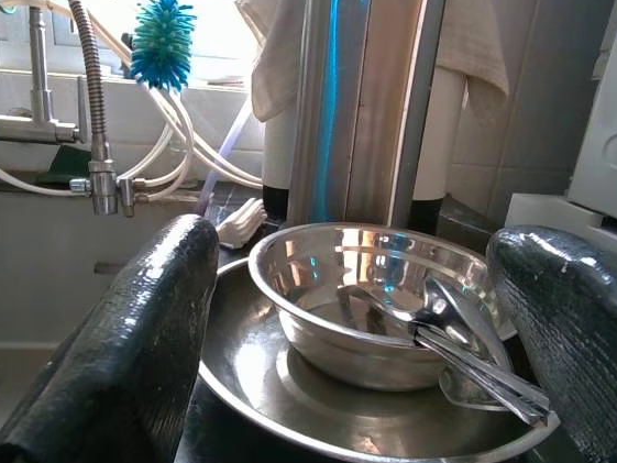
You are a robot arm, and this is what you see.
Which has the lower depth value, point <307, 77> or the steel bowl near <382, 300>? The steel bowl near <382, 300>
Please determine whether point <615, 273> is closer to the camera than point <309, 4>. Yes
how far away is point <453, 67> from the camera in this shot
[cm] About 44.8 cm
